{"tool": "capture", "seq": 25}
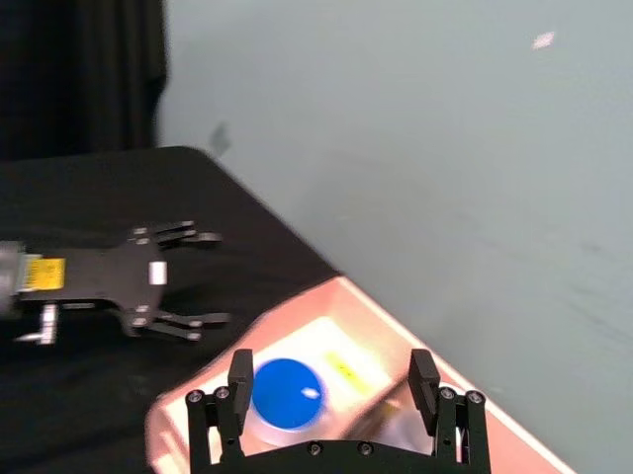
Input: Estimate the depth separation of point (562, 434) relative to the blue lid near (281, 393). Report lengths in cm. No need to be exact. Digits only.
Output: 16
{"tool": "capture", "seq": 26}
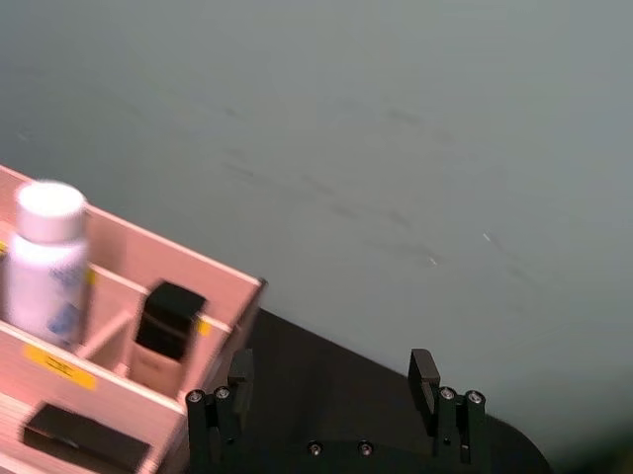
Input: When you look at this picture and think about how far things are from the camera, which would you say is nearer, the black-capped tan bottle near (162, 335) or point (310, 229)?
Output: black-capped tan bottle near (162, 335)
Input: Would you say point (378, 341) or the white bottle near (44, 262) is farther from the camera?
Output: point (378, 341)
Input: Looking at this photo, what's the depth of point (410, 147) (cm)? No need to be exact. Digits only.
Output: 41
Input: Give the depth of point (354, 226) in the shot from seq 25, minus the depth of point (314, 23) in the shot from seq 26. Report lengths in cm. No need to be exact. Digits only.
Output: 18
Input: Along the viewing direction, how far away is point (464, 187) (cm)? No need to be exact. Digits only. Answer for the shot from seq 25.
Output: 43
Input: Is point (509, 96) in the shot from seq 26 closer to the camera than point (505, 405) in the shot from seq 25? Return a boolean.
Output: True
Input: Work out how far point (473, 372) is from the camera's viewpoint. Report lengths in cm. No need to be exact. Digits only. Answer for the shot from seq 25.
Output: 48
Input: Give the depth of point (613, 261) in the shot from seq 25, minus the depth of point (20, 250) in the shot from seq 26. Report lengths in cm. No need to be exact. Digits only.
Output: 11
